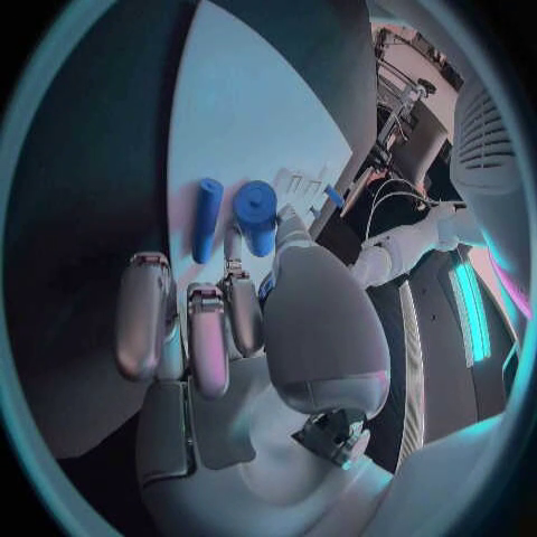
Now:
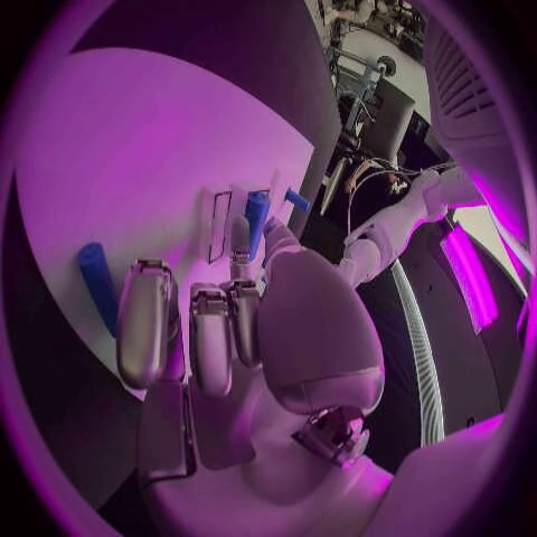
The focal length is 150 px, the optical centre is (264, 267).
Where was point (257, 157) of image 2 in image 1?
[317, 154]
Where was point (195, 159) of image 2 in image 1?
[287, 144]
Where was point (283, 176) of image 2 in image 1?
[327, 173]
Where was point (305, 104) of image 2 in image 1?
[354, 120]
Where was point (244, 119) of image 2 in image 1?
[318, 125]
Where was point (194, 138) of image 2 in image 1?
[291, 129]
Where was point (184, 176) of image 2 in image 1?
[279, 153]
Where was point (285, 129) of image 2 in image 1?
[338, 137]
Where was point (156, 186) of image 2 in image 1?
[264, 152]
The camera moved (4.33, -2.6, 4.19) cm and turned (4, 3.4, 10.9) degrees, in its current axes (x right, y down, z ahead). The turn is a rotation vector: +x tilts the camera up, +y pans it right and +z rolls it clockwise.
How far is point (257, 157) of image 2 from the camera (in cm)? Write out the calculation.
In image 1: (317, 154)
Lens distortion: too large to triangulate
Estimated depth ~ 13.8 cm
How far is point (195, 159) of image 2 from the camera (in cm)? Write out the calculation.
In image 1: (287, 144)
Lens distortion: too large to triangulate
Estimated depth ~ 8.4 cm
